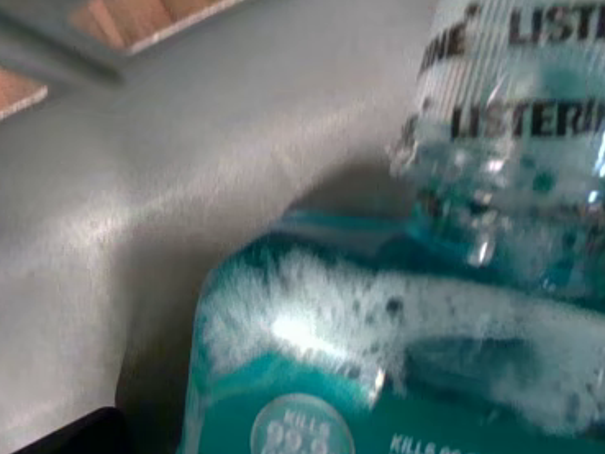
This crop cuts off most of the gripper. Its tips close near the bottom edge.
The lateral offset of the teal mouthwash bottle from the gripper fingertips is 0.01 m to the right.
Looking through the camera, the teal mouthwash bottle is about 0.06 m away.
